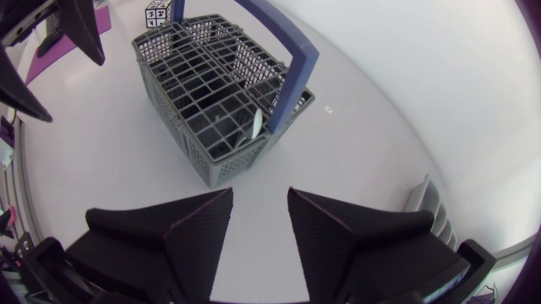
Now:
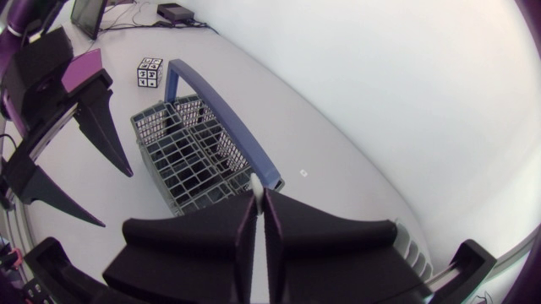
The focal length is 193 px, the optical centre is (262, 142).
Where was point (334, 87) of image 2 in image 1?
[359, 30]
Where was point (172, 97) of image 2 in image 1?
[180, 17]
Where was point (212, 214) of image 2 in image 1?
on the gripper
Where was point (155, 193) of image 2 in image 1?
[159, 126]
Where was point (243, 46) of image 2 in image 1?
out of view
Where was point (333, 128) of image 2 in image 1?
[359, 73]
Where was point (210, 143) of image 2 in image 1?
[223, 54]
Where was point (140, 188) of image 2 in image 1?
[143, 122]
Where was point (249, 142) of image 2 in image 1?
[270, 15]
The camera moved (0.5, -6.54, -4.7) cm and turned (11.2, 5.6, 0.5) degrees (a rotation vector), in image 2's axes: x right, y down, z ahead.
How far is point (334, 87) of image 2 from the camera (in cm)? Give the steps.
Match in image 1: (359, 30)
Lens distortion: too large to triangulate
Estimated depth ~ 59.7 cm
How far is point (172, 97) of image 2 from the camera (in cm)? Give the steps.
Match in image 1: (180, 17)
Lens distortion: too large to triangulate
Estimated depth ~ 27.7 cm
